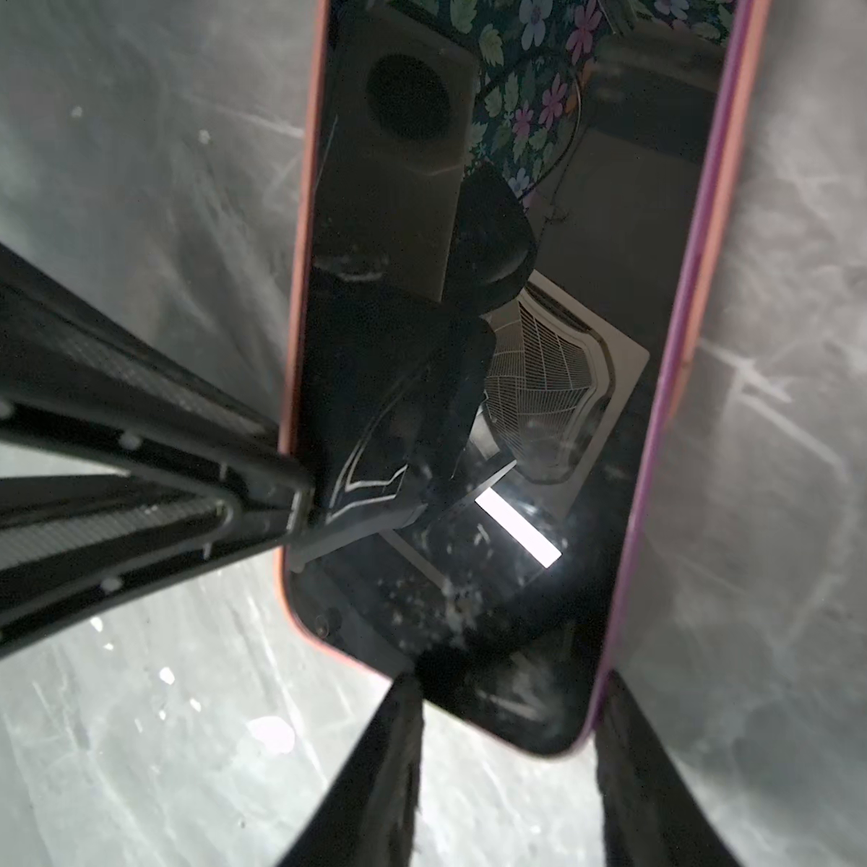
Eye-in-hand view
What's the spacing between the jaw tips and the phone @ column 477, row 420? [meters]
0.050 m
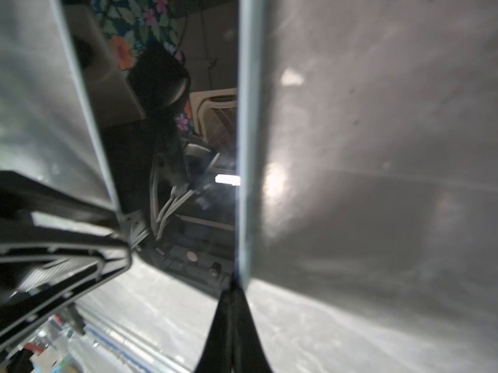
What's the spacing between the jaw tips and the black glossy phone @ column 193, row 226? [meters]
0.036 m
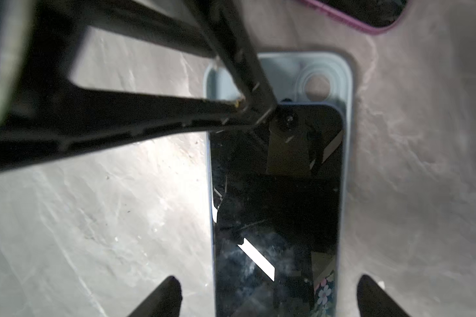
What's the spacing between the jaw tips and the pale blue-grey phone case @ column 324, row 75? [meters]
0.102 m
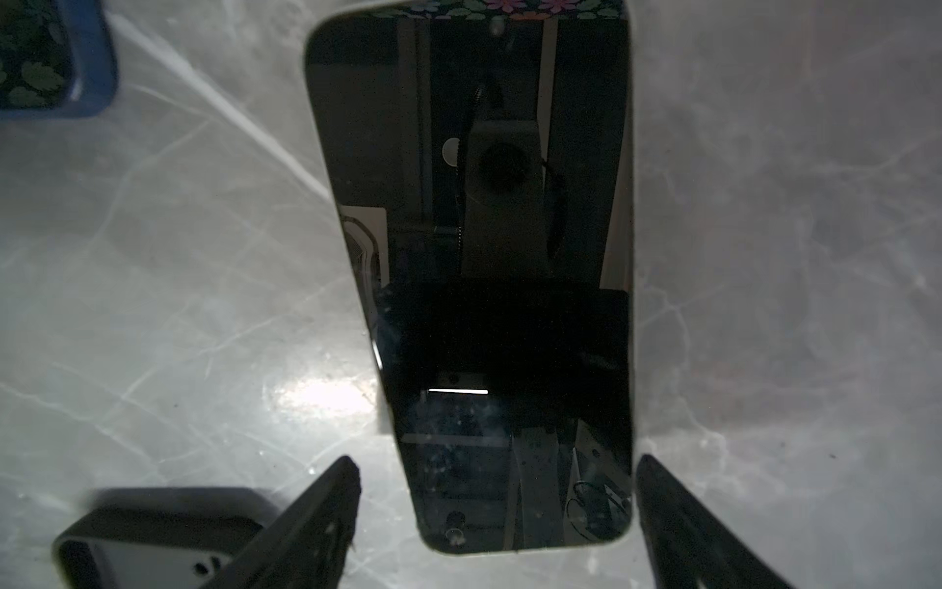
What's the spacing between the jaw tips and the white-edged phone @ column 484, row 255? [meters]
0.058 m
